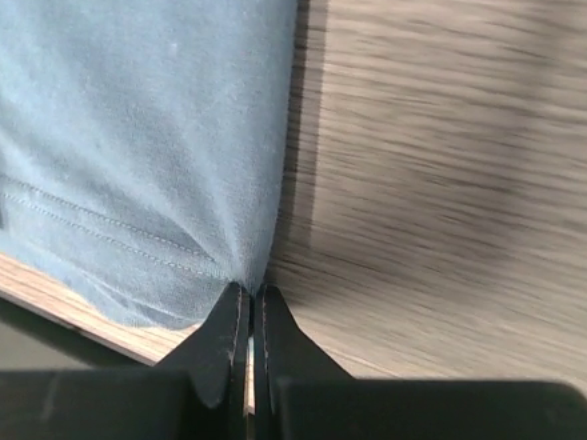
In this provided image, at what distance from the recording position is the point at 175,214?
5.65 inches

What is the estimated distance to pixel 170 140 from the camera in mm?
136

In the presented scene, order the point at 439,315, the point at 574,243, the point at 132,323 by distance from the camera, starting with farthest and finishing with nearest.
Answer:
the point at 132,323 → the point at 439,315 → the point at 574,243

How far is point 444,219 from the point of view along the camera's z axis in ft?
0.387

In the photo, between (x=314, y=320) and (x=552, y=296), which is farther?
(x=314, y=320)

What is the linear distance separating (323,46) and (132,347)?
0.136 m

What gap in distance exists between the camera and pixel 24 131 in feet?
0.529

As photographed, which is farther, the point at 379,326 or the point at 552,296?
the point at 379,326

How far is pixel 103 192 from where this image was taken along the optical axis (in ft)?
0.510

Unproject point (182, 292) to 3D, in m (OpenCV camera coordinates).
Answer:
(-0.034, 0.022, 0.155)

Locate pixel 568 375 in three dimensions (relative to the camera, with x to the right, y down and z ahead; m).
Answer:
(0.063, 0.036, 0.121)

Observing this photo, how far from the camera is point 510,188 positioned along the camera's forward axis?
0.358ft

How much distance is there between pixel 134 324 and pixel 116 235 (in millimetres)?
35

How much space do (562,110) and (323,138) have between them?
4.9 centimetres

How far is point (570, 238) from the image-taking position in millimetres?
108

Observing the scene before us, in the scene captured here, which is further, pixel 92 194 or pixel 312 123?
pixel 92 194

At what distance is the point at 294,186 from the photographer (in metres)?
0.132

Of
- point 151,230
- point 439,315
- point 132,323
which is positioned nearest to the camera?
point 439,315

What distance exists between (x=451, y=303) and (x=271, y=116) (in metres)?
0.061

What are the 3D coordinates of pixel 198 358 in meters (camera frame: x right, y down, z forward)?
(-0.017, 0.024, 0.091)

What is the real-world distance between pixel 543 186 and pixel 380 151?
1.32 inches

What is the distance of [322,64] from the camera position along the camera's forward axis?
0.115 m

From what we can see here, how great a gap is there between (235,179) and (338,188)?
0.084 ft
